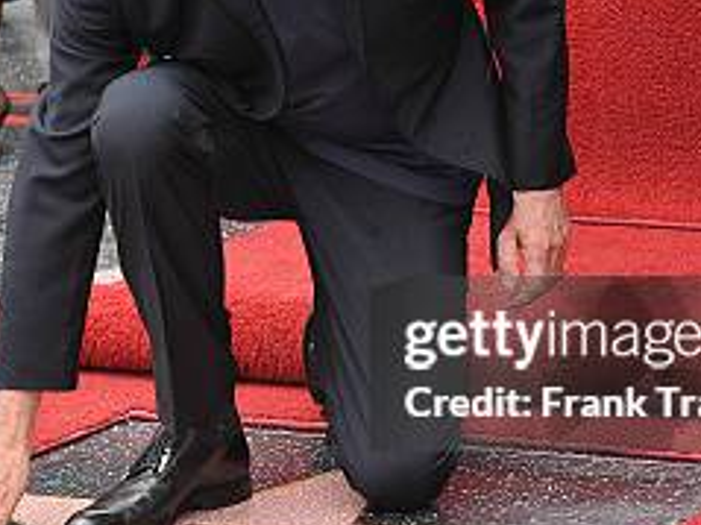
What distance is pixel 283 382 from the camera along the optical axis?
440cm

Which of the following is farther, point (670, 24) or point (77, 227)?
point (670, 24)

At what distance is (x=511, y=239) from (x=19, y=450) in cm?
62

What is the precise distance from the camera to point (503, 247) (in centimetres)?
382

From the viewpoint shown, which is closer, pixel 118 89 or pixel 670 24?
pixel 118 89

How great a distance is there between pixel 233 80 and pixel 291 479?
495mm

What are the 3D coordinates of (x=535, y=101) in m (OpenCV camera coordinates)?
(0.21, -0.18, 3.75)

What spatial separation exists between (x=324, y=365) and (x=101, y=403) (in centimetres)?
49

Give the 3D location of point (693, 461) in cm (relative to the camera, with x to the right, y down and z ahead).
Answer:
(41, 24, 396)

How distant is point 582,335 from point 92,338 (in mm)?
699

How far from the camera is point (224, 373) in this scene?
3845mm

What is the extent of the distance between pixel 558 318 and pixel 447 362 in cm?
33

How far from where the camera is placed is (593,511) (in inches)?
149

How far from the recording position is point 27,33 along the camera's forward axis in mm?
7992

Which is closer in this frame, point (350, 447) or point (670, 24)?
point (350, 447)

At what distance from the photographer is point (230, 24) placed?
3780mm

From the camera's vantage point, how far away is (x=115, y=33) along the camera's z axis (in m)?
3.78

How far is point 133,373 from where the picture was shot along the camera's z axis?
14.8 feet

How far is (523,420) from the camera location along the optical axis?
4134 millimetres

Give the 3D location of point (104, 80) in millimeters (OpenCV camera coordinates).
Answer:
(-284, -209, 3766)

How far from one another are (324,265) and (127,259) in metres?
0.31
